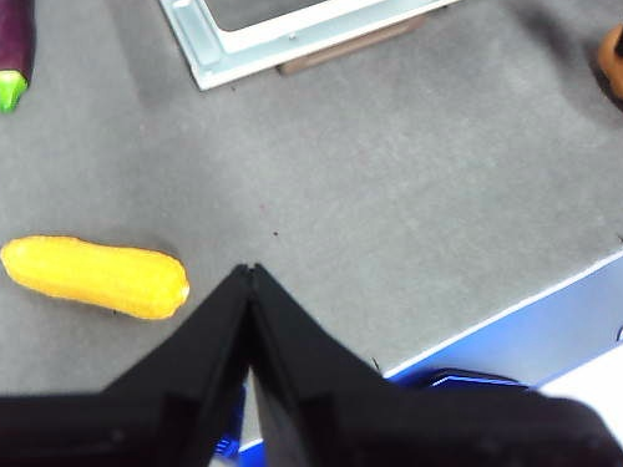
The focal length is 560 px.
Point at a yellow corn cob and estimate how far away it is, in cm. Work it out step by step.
Location: (141, 283)
Endpoints: (0, 255), (187, 292)
Size in pixels = sqrt((187 - 0)^2 + (292 - 255)^2) = 191 px
Real size ≈ 13.3 cm
Depth = focal length * real size / size in pixels = 560 * 13.3 / 191 = 39.0 cm
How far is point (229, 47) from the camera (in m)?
0.446
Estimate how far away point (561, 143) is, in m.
0.470
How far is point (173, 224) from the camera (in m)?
0.441
